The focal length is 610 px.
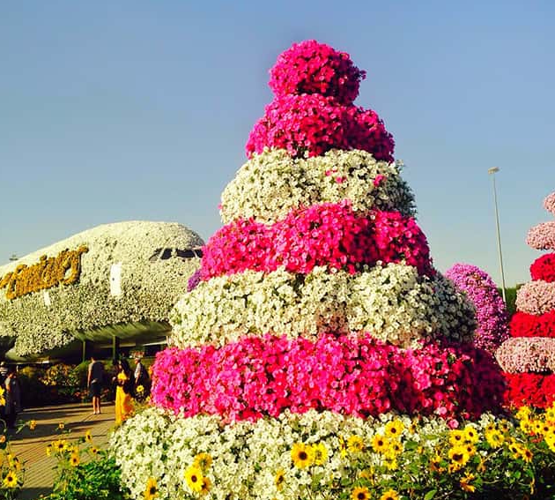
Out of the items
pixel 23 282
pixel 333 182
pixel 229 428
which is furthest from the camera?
pixel 23 282

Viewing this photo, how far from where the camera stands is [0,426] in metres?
16.5

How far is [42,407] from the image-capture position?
22007mm

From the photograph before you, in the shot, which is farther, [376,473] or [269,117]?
[269,117]

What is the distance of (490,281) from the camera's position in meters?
16.6

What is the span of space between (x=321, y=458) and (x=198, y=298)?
284 centimetres

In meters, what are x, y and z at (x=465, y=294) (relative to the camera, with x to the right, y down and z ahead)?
(2.25, 0.54, 7.30)

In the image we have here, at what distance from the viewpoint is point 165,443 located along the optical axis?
6513 millimetres

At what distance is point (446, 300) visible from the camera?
6.90 meters

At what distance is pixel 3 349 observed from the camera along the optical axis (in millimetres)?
34590

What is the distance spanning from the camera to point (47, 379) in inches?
915

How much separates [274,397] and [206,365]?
0.96 m

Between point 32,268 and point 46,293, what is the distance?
91.5 inches

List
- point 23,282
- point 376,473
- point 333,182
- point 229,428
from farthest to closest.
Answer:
point 23,282
point 333,182
point 229,428
point 376,473

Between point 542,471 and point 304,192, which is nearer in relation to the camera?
point 542,471

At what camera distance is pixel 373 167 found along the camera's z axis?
291 inches

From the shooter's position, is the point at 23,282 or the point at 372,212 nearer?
the point at 372,212

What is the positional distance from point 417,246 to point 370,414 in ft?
6.68

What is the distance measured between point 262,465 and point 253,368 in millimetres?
962

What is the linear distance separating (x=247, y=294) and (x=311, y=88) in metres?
3.16

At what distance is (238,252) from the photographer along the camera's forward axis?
7.15 m

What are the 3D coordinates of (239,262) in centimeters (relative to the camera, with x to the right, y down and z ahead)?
(-45, 14, 717)

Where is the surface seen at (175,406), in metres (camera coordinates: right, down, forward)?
(-1.16, 1.78, 6.92)
